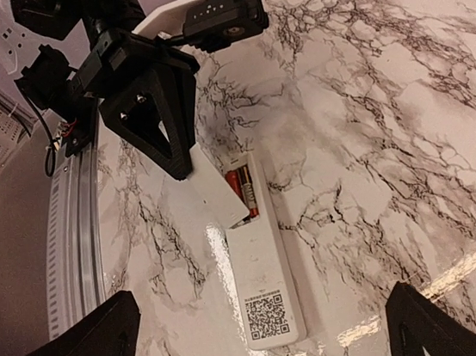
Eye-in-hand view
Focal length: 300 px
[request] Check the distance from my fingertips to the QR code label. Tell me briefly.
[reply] The QR code label sits 8.8 cm from the gripper's fingertips.
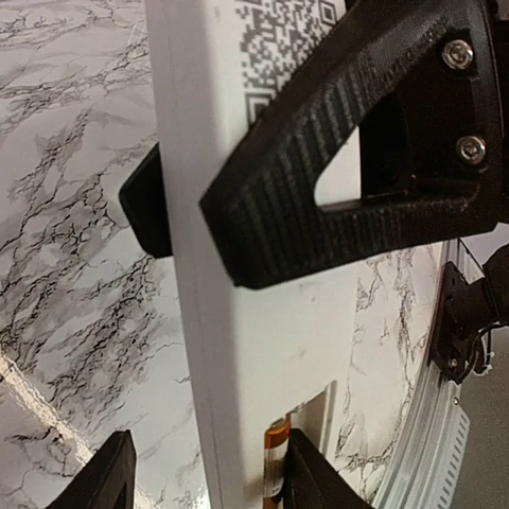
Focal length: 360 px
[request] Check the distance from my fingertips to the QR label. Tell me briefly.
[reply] The QR label sits 10.1 cm from the gripper's fingertips.
